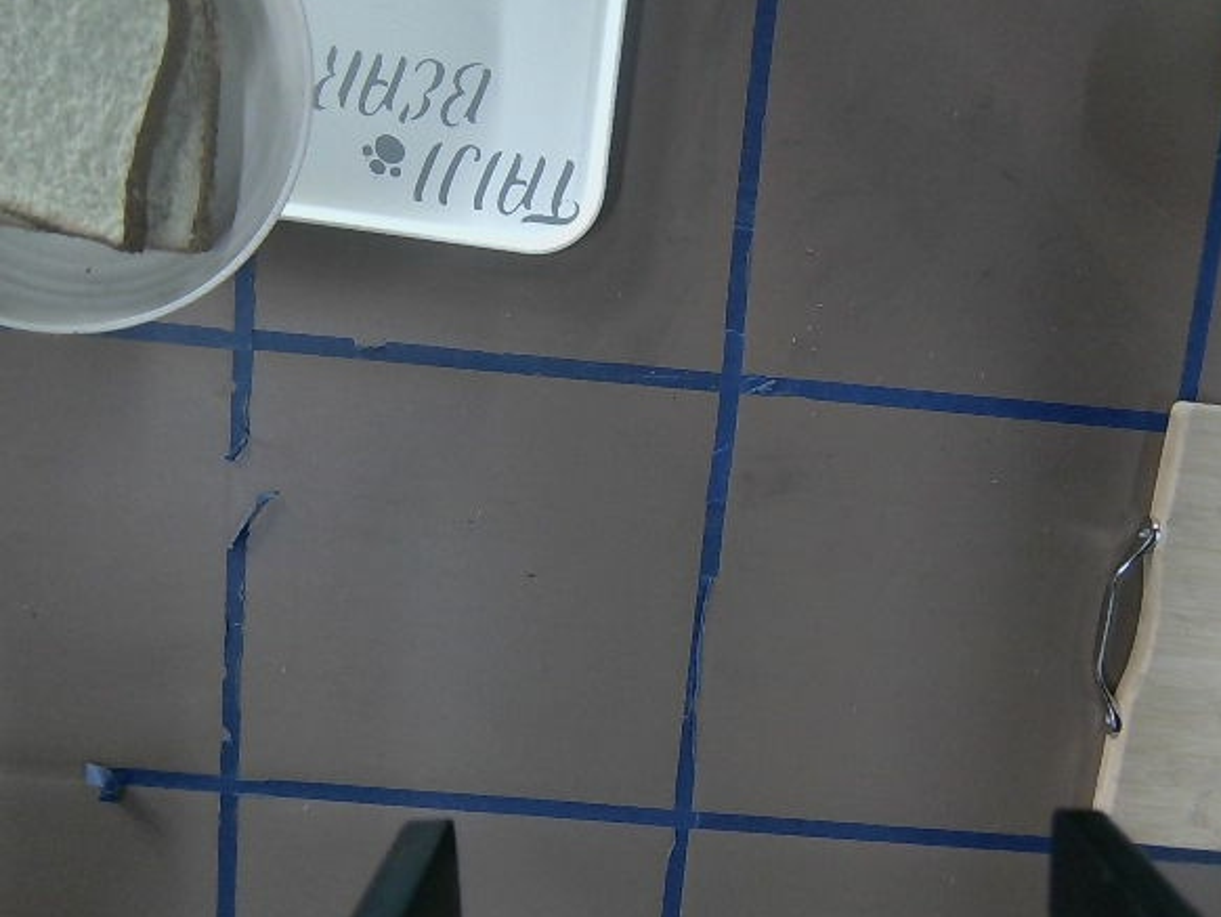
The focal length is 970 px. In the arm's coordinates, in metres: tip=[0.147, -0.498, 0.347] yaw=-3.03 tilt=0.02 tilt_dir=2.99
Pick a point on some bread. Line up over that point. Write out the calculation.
Bread: at (87, 45)
Going straight down, the gripper lands at: (687, 531)
Offset right in the image ~ -0.202 m
Offset up in the image ~ 0.192 m
Image right, in the arm's axes = (cos(yaw), sin(yaw)) = (cos(-3.03), sin(-3.03)) = (-0.994, -0.111)
Image up, in the arm's axes = (-sin(yaw), cos(yaw)) = (0.111, -0.994)
Move = offset right * image right + offset up * image up = -0.202 * (-0.994, -0.111) + 0.192 * (0.111, -0.994) = (0.222, -0.168) m
Target = tip + move = (0.147, -0.498) + (0.222, -0.168) = (0.369, -0.666) m
Length of the move = sqrt(0.222**2 + (-0.168)**2) = 0.278 m
Lined up before moving (within 0.02 m)? 0.278 >= 0.02, so no
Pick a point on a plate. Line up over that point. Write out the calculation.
Plate: at (464, 95)
Going straight down, the gripper lands at: (687, 531)
Offset right in the image ~ -0.104 m
Offset up in the image ~ 0.217 m
Image right, in the arm's axes = (cos(yaw), sin(yaw)) = (cos(-3.03), sin(-3.03)) = (-0.994, -0.111)
Image up, in the arm's axes = (-sin(yaw), cos(yaw)) = (0.111, -0.994)
Move = offset right * image right + offset up * image up = -0.104 * (-0.994, -0.111) + 0.217 * (0.111, -0.994) = (0.127, -0.204) m
Target = tip + move = (0.147, -0.498) + (0.127, -0.204) = (0.274, -0.702) m
Length of the move = sqrt(0.127**2 + (-0.204)**2) = 0.240 m
Lined up before moving (within 0.02 m)? 0.240 >= 0.02, so no
